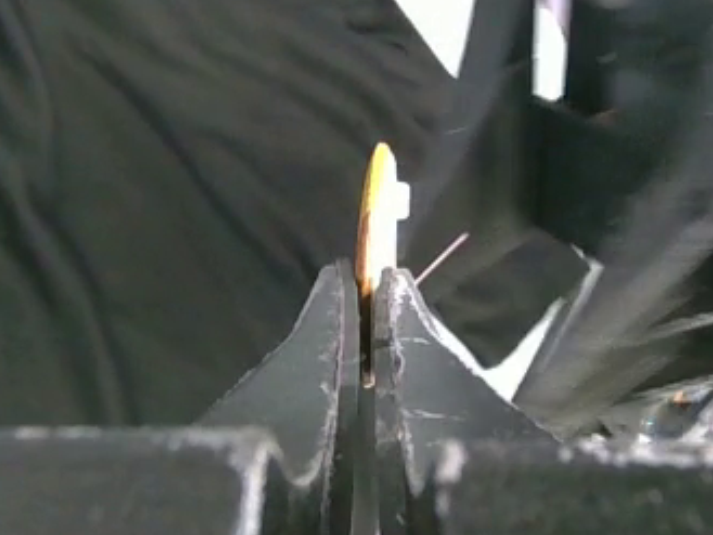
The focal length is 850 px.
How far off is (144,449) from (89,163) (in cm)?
38.1

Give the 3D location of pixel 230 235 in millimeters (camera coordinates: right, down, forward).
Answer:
(-63, -17, 428)

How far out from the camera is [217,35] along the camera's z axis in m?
0.471

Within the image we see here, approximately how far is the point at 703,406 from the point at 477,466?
667mm

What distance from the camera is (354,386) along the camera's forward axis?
99mm

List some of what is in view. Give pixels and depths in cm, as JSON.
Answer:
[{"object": "brooch", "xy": [376, 222], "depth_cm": 14.2}, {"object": "cloth", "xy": [3, 139], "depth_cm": 37.1}]

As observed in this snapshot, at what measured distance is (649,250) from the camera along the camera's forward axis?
0.704 ft

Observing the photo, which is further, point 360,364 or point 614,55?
point 614,55

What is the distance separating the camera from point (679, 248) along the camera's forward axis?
0.212 metres

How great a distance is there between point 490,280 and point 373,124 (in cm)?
12.2

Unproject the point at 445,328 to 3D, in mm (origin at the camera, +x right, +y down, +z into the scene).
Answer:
(51, 34, 491)

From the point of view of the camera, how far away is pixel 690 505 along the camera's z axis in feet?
0.110

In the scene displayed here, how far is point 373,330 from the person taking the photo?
4.67 inches

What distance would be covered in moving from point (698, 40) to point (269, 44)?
32.7 centimetres

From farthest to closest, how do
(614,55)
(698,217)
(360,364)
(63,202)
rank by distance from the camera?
(63,202) > (614,55) > (698,217) > (360,364)

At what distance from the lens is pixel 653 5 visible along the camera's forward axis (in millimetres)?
216

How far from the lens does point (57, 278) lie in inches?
14.33

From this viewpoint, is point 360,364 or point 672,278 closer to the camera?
point 360,364
